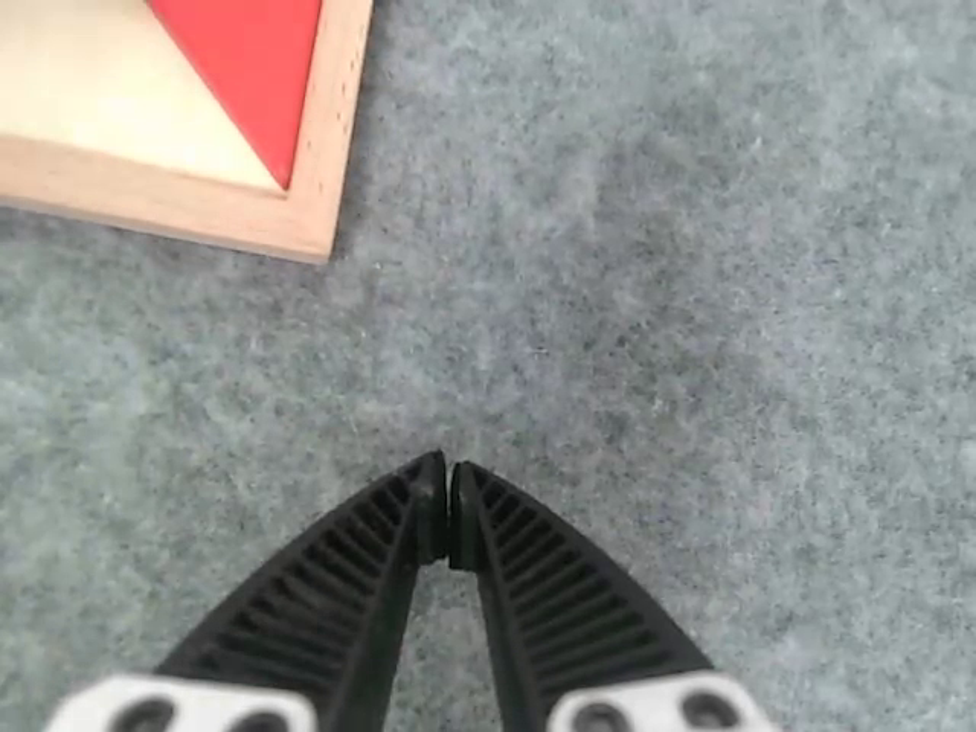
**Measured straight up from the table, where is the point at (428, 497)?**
about 2.5 cm

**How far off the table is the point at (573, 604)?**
about 5.1 cm

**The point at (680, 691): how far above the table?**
about 7.2 cm

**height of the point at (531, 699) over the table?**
about 6.5 cm

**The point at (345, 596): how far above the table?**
about 4.3 cm

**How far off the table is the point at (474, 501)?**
about 2.6 cm

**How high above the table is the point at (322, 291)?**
about 0.0 cm

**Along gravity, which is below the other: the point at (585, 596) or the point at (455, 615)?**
the point at (455, 615)

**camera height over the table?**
about 13.9 cm

